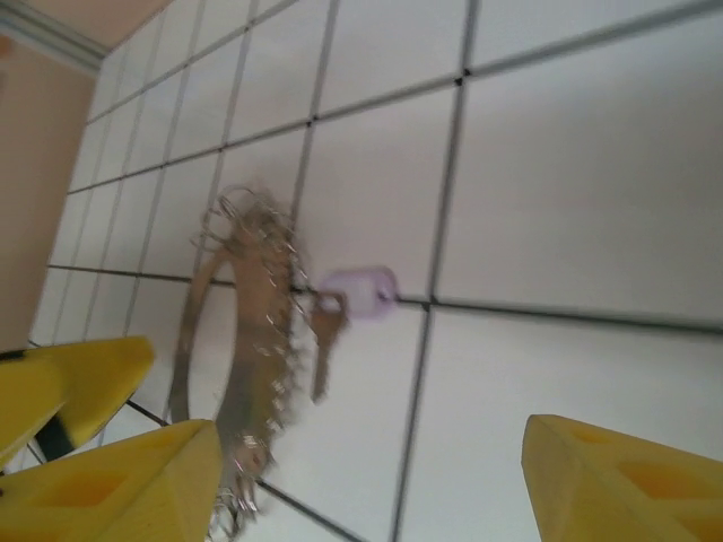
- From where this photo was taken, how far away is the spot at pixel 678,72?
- 13.9 cm.
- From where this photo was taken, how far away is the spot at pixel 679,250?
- 12.9 cm.
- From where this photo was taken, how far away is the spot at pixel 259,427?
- 23.6 cm.
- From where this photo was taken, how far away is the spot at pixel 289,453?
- 21.7 cm.
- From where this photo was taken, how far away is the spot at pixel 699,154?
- 13.0 cm.
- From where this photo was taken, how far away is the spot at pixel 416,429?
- 17.4 cm.
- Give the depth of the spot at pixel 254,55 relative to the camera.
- 32.7 cm.
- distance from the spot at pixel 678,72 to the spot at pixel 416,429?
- 15.1 cm.
